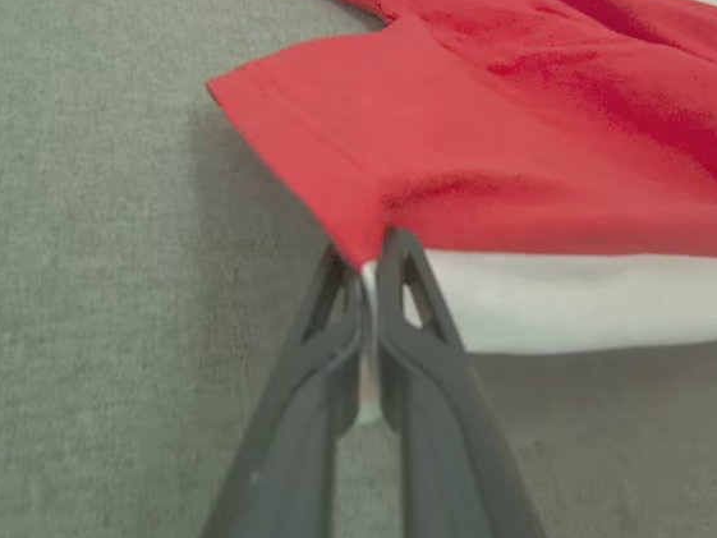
Calculate the distance from the surface at (23, 483) to the spot @ (592, 128). Tell me briefly. -> 23.5 cm or so.
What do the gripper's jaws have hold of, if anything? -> A piece of red and white fabric
Report the depth value at the spot @ (592, 128). Answer in a sentence. -> It's roughly 25.7 cm from the lens.
Which sits closer to the camera, the surface at (384, 520) or the surface at (672, 506), in this frame? Answer in a sentence. -> It's the surface at (384, 520).
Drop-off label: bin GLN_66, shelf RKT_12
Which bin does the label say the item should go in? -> GLN_66
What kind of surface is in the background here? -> A grey-green woven, fabric-like surface
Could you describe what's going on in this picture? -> A gripper with two dark grey fingers reaches in from the bottom of the view and pinches the edge of a red and white piece of fabric. The red part is draped and wrinkled toward the upper right, with a white section showing beneath it. Everything is over a plain grey-green textured surface.
Which sits further from the lens, the surface at (552, 116) or the surface at (23, 483)? Tell me briefly. -> The surface at (552, 116).
